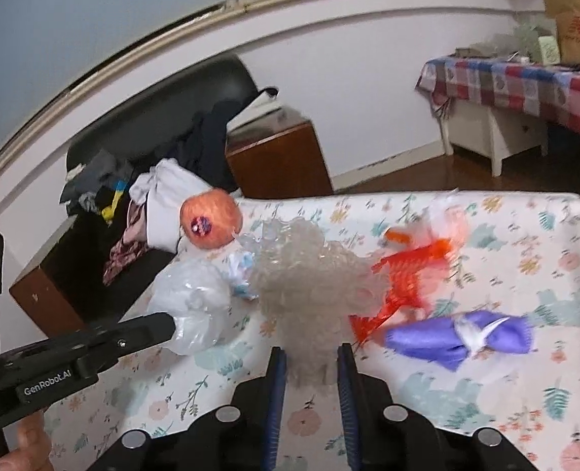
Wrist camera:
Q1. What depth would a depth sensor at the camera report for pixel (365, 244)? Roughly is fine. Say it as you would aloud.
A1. three hundred twelve millimetres

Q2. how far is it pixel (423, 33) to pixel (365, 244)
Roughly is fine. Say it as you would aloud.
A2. one thousand four hundred seventy-one millimetres

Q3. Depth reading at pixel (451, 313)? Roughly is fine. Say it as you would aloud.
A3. two hundred seven millimetres

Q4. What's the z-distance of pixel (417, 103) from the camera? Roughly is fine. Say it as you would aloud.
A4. one thousand three hundred ninety-three millimetres

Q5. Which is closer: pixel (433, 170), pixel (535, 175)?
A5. pixel (535, 175)

